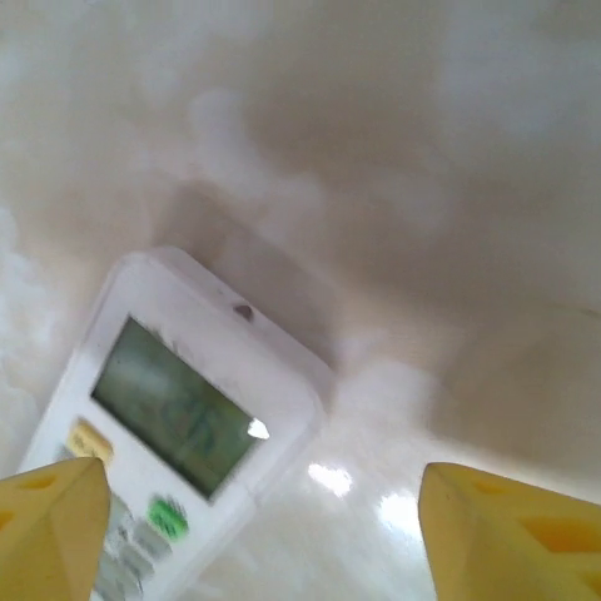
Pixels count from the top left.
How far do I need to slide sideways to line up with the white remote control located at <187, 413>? 1.6 centimeters to the left, more or less.
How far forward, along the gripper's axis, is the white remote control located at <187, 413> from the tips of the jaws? 1.5 centimeters forward.
